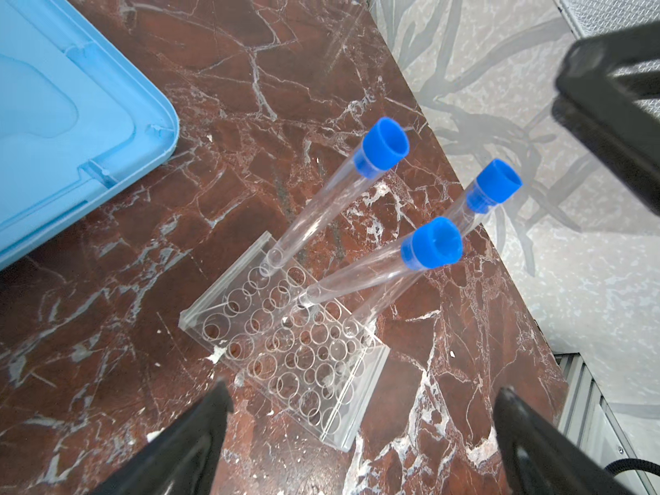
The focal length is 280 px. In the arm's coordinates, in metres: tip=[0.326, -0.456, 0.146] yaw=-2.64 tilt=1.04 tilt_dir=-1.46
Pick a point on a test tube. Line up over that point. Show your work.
Test tube: at (384, 147)
Where the gripper would land: (253, 401)
Gap right in the picture ≈ -0.008 m (measured parallel to the ground, though from here the point appears right of the landing spot)
Gap up in the picture ≈ 0.079 m
Picture right, in the arm's axes = (cos(yaw), sin(yaw)) = (cos(-2.64), sin(-2.64)) = (-0.877, -0.481)
Picture up, in the arm's axes = (-sin(yaw), cos(yaw)) = (0.481, -0.877)
Move = gap right × picture right + gap up × picture up = -0.008 × (-0.877, -0.481) + 0.079 × (0.481, -0.877) = (0.045, -0.065) m
Goal = tip + move = (0.326, -0.456) + (0.045, -0.065) = (0.371, -0.521) m
Length of the move = √(0.045² + (-0.065)²) = 0.079 m
Already lined up (within 0.02 m)? 0.079 ≥ 0.02, so no
